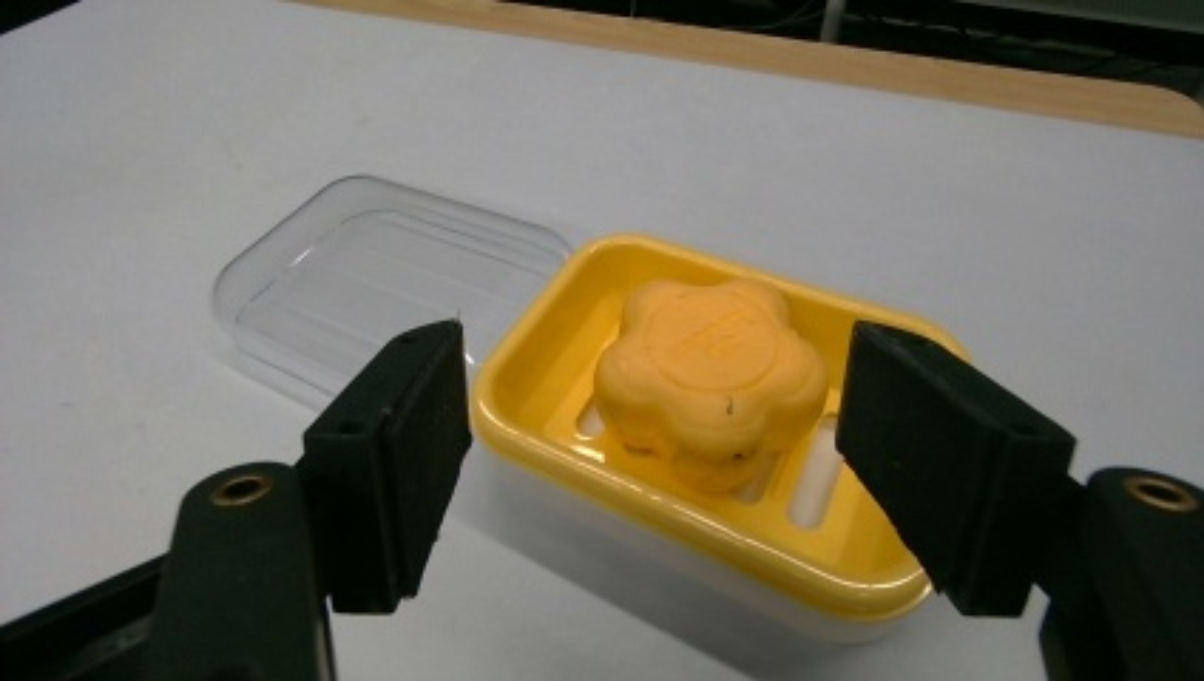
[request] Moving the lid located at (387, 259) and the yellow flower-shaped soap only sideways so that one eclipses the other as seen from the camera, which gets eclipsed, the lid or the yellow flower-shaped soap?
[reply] the lid
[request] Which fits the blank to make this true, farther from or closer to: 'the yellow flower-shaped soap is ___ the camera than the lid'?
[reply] closer to
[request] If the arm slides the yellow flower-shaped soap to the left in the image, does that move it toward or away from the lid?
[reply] toward
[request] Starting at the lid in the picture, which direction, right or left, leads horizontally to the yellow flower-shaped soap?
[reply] right
